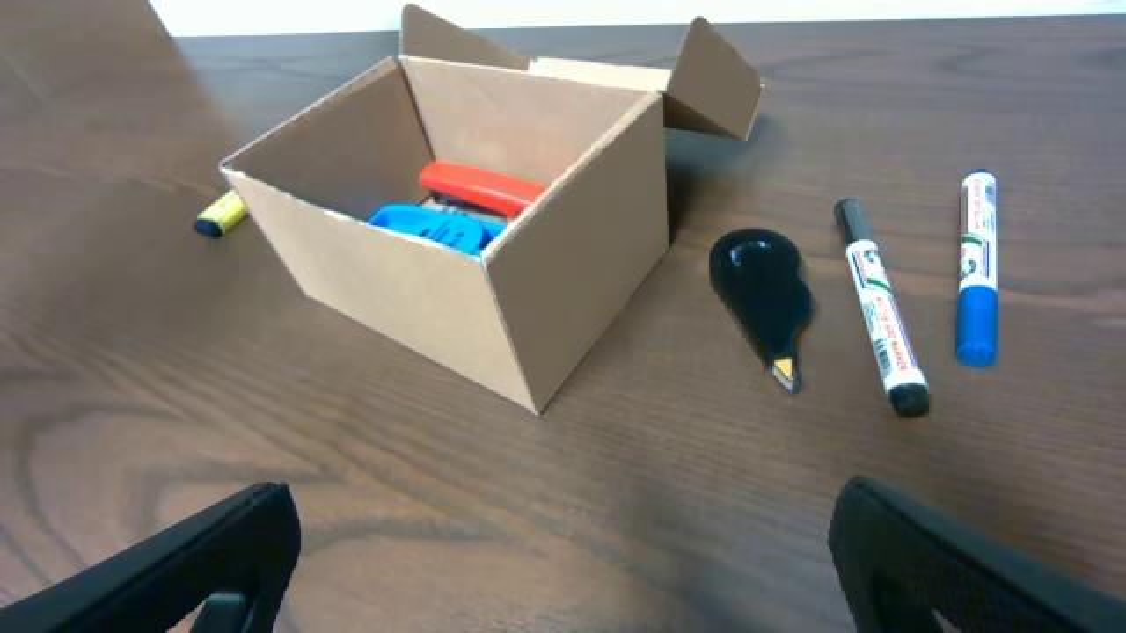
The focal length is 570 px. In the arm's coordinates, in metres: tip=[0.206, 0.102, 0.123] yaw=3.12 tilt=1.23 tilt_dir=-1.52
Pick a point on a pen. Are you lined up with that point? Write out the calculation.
Pen: pixel (905, 384)
Where the gripper would land, going straight down: below the image
Gap right in the image ≈ 0.122 m
Gap up in the image ≈ 0.105 m
Image right, in the arm's axes = (cos(yaw), sin(yaw)) = (cos(3.12), sin(3.12)) = (-1.000, 0.022)
Image up, in the arm's axes = (-sin(yaw), cos(yaw)) = (-0.022, -1.000)
Move = gap right * image right + gap up * image up = 0.122 * (-1.000, 0.022) + 0.105 * (-0.022, -1.000) = (-0.124, -0.102) m
New position = tip + move = (0.206, 0.102) + (-0.124, -0.102) = (0.082, 0.000) m
Distance to move = sqrt((-0.124)^2 + (-0.102)^2) = 0.161 m
Lined up (within 0.02 m)? 0.161 >= 0.02, so no
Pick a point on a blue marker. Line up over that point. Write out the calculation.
Blue marker: pixel (975, 350)
Where the gripper would land, going straight down: below the image
Gap right in the image ≈ 0.159 m
Gap up in the image ≈ 0.122 m
Image right, in the arm's axes = (cos(yaw), sin(yaw)) = (cos(3.12), sin(3.12)) = (-1.000, 0.022)
Image up, in the arm's axes = (-sin(yaw), cos(yaw)) = (-0.022, -1.000)
Move = gap right * image right + gap up * image up = 0.159 * (-1.000, 0.022) + 0.122 * (-0.022, -1.000) = (-0.162, -0.119) m
New position = tip + move = (0.206, 0.102) + (-0.162, -0.119) = (0.044, -0.017) m
Distance to move = sqrt((-0.162)^2 + (-0.119)^2) = 0.201 m
Lined up to begin with (within 0.02 m)? 0.201 >= 0.02, so no
